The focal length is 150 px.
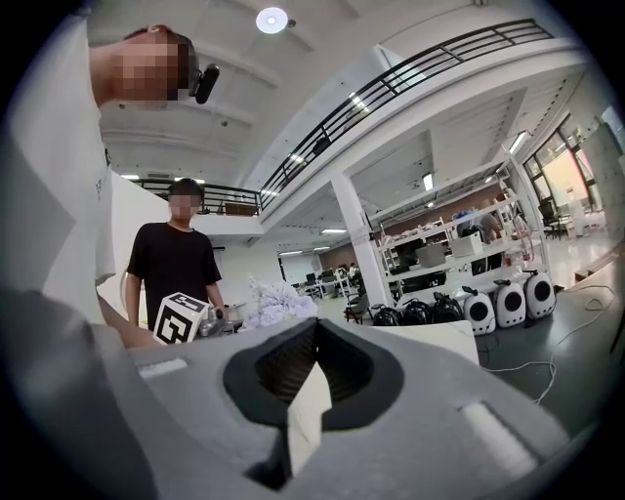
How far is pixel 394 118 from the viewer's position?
54.76 inches

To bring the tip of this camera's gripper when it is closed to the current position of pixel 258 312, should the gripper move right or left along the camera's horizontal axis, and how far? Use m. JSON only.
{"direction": "left", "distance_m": 0.079}

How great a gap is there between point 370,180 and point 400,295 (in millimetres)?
2333

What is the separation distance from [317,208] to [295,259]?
8.535 feet

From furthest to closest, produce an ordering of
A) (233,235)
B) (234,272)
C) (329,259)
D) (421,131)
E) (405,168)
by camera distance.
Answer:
(329,259) > (234,272) > (233,235) > (405,168) > (421,131)

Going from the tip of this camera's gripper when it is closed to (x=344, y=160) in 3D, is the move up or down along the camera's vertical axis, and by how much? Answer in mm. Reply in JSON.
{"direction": "up", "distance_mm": 1300}

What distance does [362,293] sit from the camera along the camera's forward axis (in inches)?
117.31

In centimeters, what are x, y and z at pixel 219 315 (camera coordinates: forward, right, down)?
(21.7, -16.7, 12.0)

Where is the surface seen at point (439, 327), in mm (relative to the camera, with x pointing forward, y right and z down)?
(424, 478, 310)

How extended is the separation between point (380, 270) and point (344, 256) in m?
4.445

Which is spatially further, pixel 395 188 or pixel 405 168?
pixel 395 188

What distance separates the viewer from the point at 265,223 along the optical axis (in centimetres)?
354.9

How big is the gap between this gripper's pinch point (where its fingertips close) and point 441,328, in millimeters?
627

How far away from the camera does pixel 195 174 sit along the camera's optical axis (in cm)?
471.1

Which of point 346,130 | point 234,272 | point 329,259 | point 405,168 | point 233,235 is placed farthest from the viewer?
point 329,259

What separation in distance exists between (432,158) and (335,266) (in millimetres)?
4991

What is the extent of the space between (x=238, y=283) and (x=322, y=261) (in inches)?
140.61

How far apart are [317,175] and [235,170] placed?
4488mm

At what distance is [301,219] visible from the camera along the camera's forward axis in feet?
12.732

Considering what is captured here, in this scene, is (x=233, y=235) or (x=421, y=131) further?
(x=233, y=235)

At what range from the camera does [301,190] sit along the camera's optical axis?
257.3cm

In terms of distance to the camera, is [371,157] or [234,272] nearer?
[371,157]

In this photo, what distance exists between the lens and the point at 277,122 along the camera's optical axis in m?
3.242

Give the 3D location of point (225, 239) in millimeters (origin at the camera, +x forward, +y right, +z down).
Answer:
(3726, -2492, -195)

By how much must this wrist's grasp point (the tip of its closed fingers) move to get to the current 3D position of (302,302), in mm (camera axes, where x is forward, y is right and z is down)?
(117, -13, 34)

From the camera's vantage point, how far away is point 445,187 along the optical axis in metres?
1.337

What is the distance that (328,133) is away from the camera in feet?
8.359
